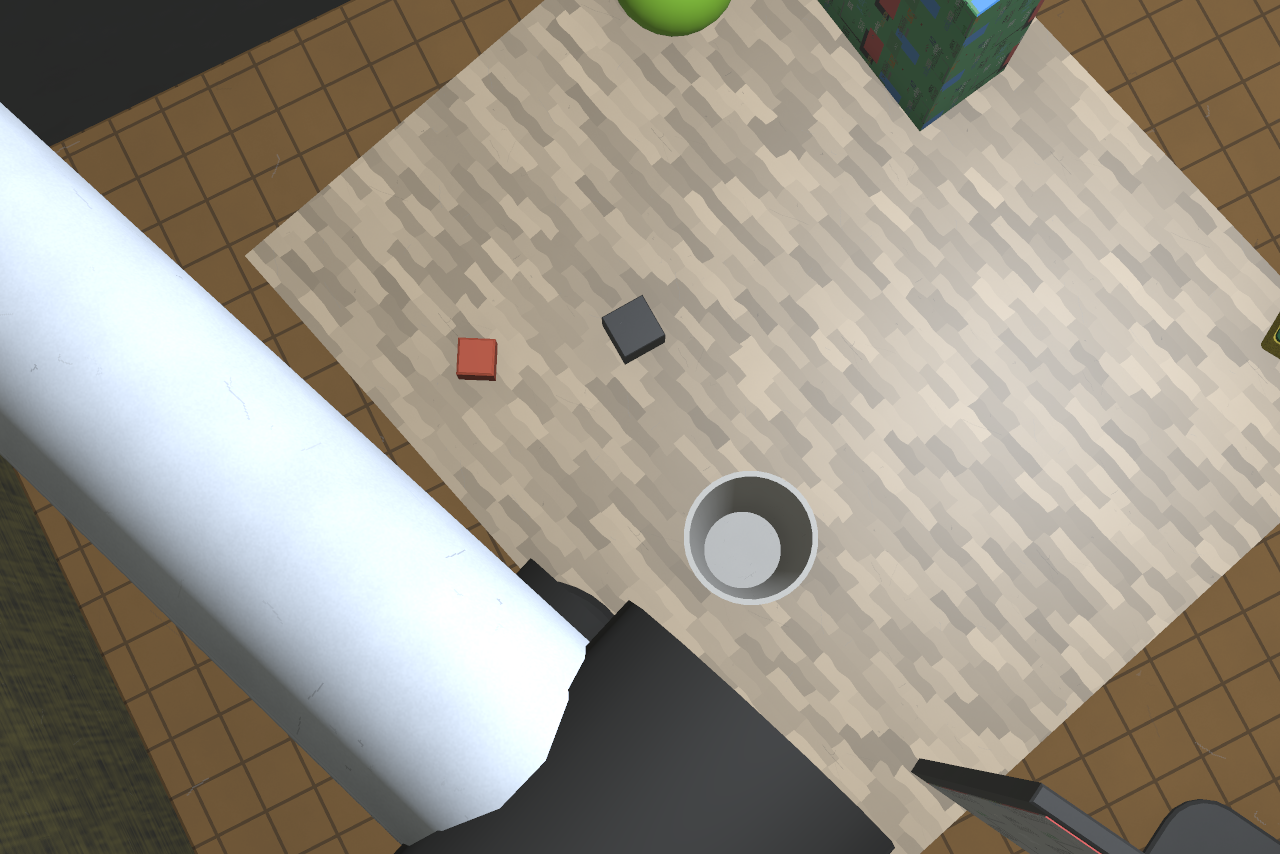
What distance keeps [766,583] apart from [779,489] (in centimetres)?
7.8

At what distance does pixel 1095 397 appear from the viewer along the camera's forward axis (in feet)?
3.890

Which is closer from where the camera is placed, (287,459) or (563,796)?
(563,796)

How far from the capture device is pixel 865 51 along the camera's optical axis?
47.13 inches

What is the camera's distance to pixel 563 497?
1.178 m

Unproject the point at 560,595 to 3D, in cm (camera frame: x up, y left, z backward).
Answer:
(-8.3, 3.9, -103.4)

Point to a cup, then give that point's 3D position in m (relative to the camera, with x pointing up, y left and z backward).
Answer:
(751, 537), at (-0.062, -0.062, -1.171)

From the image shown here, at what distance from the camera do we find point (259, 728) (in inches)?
45.79

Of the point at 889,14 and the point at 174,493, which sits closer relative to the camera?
the point at 174,493

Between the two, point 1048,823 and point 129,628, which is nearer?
point 1048,823

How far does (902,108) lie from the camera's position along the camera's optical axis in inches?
47.46

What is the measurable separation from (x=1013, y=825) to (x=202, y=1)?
119.1 cm

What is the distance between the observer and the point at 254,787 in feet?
3.802

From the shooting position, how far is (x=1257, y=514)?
1.177 m

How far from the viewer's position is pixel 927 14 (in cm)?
106.3

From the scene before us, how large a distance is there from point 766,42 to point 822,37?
0.033m

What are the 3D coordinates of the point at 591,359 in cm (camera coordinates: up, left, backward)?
(3.8, 2.8, -118.8)

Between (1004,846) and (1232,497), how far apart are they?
235 millimetres
